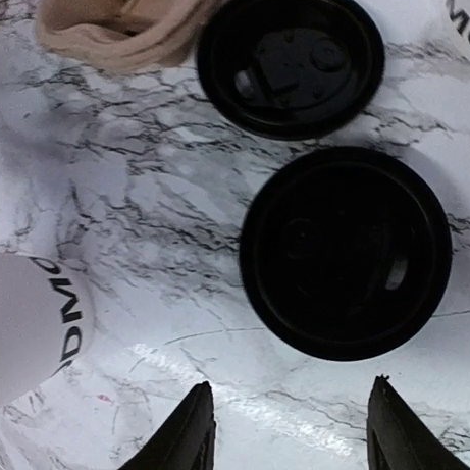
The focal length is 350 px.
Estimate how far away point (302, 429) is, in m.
0.16
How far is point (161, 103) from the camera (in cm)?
17.8
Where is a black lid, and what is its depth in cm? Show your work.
Pixel: (347, 245)
Edges: (240, 253), (451, 253)
Apparent size = 451 - 240 = 211 px
Real size ~ 9.0 cm
Distance from the camera = focal length * real size / apparent size = 350 * 9.0 / 211 = 14.9 cm
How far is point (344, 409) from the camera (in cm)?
15.8
